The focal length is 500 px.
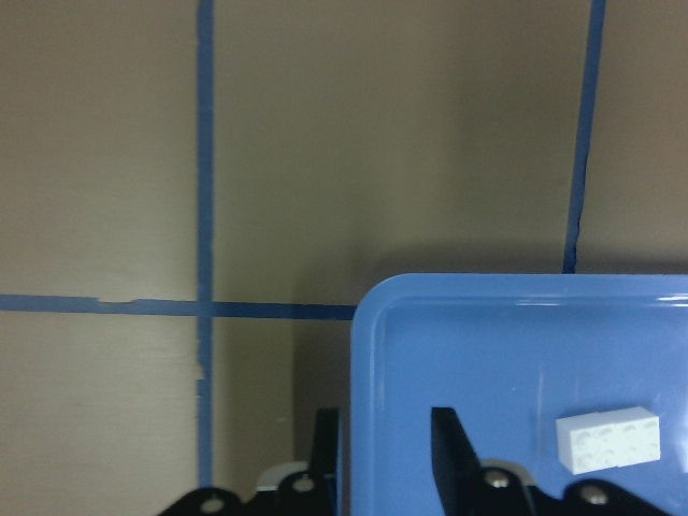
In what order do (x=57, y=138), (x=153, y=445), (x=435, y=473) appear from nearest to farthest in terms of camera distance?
1. (x=435, y=473)
2. (x=57, y=138)
3. (x=153, y=445)

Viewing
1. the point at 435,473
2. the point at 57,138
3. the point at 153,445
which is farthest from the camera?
the point at 153,445

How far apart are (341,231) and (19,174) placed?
0.193m

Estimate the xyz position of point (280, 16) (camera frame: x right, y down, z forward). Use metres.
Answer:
(-0.040, -0.145, 0.297)

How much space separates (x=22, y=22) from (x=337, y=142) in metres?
0.192

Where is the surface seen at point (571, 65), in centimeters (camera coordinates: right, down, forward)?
(14.5, -12.6, 32.1)

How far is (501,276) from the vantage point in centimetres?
30.2

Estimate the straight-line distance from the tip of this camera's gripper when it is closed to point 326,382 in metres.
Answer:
0.173

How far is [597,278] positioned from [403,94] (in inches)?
6.54

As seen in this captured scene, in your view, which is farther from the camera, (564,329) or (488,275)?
(564,329)

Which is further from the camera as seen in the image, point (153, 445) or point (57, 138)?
point (153, 445)

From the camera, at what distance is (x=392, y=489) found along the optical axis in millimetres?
344

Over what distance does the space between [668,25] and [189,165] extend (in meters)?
0.321

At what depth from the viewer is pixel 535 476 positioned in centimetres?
35.5

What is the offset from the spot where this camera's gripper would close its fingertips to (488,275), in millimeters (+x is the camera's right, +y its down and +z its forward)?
(73, -48, 140)

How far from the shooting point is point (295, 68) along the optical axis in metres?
0.302

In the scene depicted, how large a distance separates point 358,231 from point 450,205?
0.063 metres

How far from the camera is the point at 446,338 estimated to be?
1.094 ft

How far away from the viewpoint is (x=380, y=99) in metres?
0.310

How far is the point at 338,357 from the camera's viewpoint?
328 mm

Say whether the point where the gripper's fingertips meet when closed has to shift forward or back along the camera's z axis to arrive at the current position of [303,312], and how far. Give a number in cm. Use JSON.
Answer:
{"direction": "forward", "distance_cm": 16.2}

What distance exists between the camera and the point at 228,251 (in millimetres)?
312

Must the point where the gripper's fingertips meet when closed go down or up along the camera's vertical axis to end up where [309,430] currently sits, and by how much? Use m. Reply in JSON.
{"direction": "down", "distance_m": 0.056}

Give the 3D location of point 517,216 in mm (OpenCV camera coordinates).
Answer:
(113, -29, 330)

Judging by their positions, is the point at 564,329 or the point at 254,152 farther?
the point at 564,329

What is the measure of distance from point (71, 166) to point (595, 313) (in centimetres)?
35.0

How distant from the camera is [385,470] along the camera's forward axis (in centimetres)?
34.2
